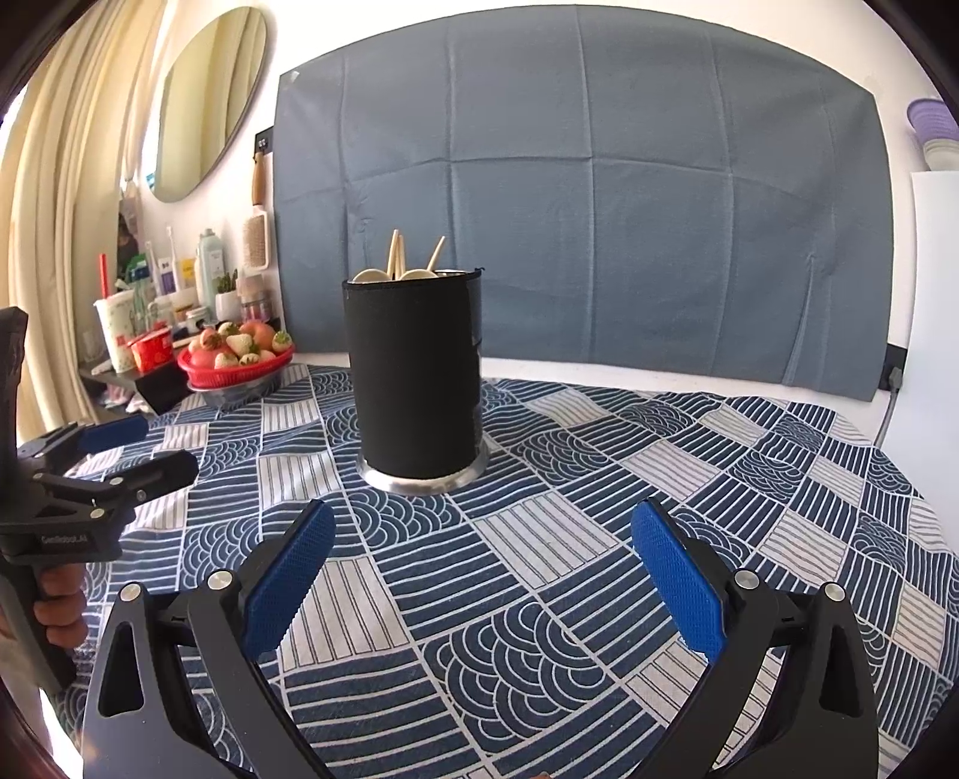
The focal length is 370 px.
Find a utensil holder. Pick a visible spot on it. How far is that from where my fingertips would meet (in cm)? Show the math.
Where the fingertips would meet: pixel (481, 501), depth ≈ 12.9 cm
Utensil holder: pixel (414, 336), depth ≈ 23.6 cm
Ahead = object depth − fingertip depth = 23.6 − 12.9 = 10.7 cm
Right of the fingertips ≈ -4.3 cm
Down from the fingertips ≈ -7.7 cm
Distance = √(ahead² + right² + down²) = √(10.7² + (-4.3)² + (-7.7)²) = 13.9 cm
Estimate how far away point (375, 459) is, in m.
0.285
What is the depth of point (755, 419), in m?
0.369
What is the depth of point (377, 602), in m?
0.182
